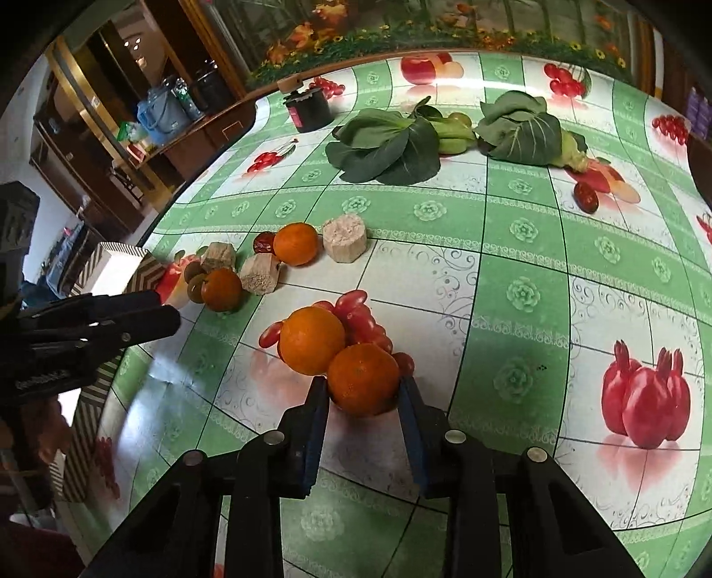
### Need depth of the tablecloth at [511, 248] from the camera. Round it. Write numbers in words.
fifteen centimetres

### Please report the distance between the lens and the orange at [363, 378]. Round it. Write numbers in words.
eleven centimetres

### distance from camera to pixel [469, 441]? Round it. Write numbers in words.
seven centimetres

